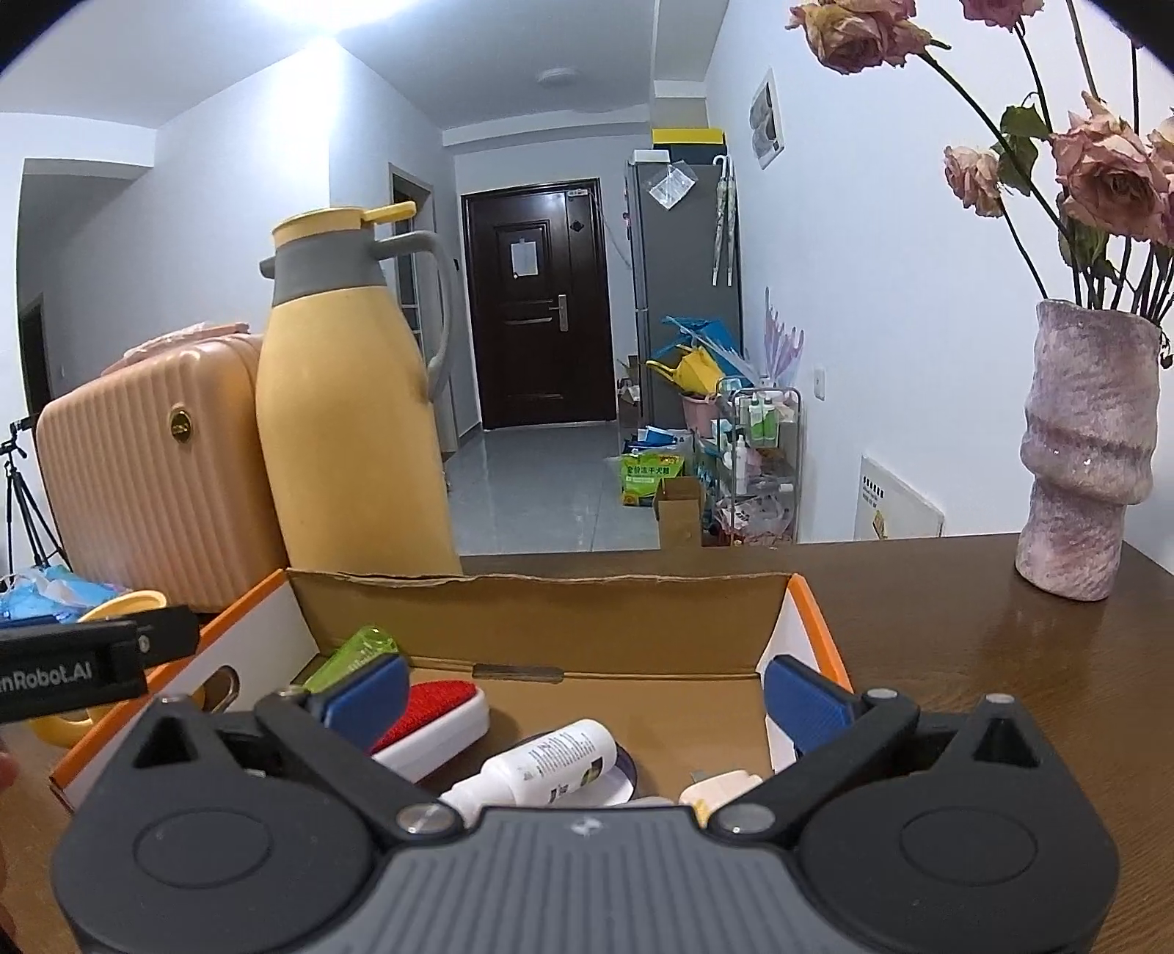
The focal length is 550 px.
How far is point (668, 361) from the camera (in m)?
2.61
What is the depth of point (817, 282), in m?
1.48
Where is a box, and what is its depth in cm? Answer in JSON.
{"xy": [679, 505], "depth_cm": 201.2}
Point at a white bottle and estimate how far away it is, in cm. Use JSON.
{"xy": [552, 766], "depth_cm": 20.7}
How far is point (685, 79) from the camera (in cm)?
254.0
